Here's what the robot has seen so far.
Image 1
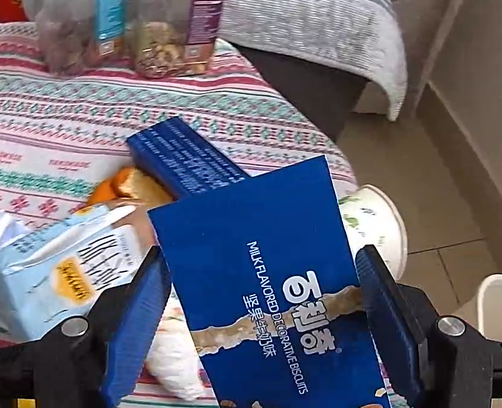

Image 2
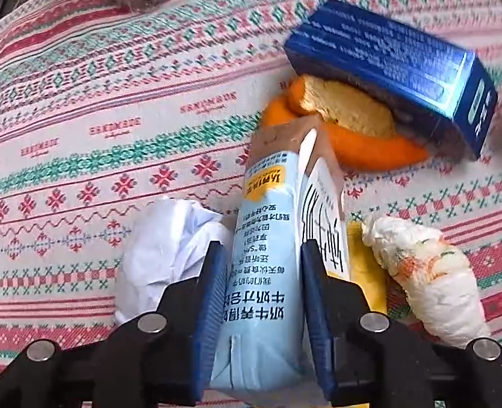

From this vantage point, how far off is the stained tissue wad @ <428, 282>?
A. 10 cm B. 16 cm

B. 16 cm

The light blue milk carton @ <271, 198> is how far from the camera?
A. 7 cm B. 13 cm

B. 13 cm

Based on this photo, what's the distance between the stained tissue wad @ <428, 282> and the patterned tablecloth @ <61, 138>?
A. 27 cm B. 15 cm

A. 27 cm

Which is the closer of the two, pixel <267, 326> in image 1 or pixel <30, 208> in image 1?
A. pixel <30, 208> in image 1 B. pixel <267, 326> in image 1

B. pixel <267, 326> in image 1

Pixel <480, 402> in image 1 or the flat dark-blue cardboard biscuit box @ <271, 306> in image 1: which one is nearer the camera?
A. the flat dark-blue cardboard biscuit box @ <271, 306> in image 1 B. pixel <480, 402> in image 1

B. pixel <480, 402> in image 1

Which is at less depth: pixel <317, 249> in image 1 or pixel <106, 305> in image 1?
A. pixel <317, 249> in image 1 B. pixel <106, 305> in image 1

B. pixel <106, 305> in image 1

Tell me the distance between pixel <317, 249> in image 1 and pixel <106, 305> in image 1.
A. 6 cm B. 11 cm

A. 6 cm

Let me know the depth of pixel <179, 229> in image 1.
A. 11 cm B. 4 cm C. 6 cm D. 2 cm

A. 11 cm

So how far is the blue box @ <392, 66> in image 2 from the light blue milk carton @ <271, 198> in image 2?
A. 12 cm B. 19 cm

A. 12 cm

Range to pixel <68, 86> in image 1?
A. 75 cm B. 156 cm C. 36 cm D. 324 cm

C. 36 cm

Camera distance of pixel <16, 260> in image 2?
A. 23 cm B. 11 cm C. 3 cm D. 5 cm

A. 23 cm

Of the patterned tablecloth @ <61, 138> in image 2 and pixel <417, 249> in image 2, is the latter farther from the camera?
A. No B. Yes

A. No

